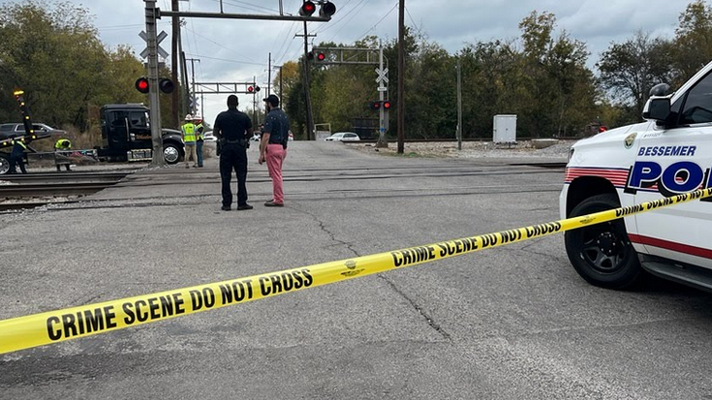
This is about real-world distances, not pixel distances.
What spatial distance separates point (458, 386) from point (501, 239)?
3.21 feet

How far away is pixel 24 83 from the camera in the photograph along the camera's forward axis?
135 feet

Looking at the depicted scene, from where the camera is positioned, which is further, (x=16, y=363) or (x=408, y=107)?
(x=408, y=107)

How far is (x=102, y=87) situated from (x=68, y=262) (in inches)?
1630

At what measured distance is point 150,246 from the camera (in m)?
6.96

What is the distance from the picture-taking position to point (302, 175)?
17.0m

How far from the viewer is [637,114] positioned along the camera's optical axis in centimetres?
4843

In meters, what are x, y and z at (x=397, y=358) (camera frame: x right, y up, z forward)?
(0.27, -1.03, 3.59)

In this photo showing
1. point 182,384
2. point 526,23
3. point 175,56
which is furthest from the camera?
point 526,23

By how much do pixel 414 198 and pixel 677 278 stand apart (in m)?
7.50

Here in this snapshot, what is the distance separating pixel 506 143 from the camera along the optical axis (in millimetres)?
33342

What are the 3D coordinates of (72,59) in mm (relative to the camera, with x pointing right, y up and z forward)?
(-20386, 10101, 40807)

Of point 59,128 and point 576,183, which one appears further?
point 59,128

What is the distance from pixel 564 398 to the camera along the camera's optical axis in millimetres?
3033

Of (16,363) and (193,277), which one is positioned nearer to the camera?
(16,363)

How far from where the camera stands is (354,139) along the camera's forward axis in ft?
157

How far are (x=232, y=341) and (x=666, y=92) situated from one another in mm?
3936

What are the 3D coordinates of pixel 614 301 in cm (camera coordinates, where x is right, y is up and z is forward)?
(218, -86, 460)

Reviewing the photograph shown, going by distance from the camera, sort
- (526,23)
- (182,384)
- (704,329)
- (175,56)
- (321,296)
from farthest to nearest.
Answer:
1. (526,23)
2. (175,56)
3. (321,296)
4. (704,329)
5. (182,384)

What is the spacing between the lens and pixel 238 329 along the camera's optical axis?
415 cm

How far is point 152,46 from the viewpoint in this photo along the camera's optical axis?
1973cm

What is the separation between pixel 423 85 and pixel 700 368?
5686cm

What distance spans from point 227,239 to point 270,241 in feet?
1.98
